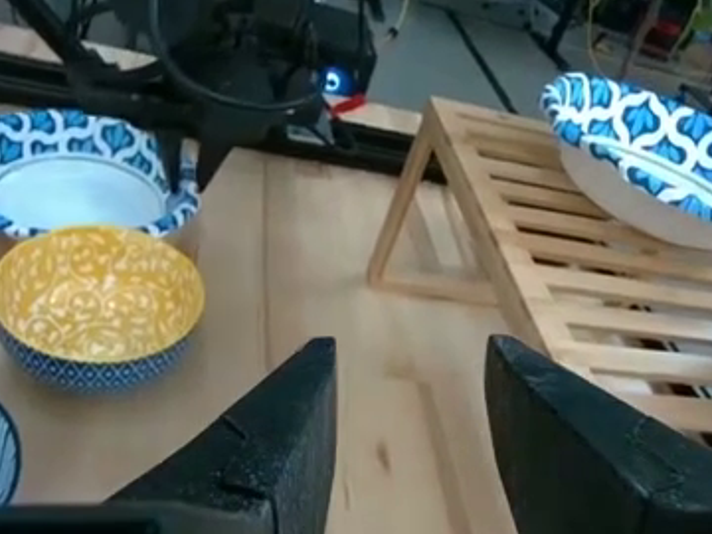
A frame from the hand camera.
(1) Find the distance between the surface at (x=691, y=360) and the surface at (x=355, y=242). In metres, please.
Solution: Taking depth into account, the surface at (x=691, y=360) and the surface at (x=355, y=242) are 0.352 metres apart.
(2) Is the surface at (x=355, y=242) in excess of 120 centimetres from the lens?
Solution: no
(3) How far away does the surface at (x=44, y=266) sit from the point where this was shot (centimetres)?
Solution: The surface at (x=44, y=266) has a depth from the camera of 39.6 centimetres.
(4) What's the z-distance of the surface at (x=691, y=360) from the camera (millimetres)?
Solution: Along the camera's viewing axis, the surface at (x=691, y=360) is 290 millimetres out.
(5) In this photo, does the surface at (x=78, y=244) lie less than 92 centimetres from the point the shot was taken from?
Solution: yes
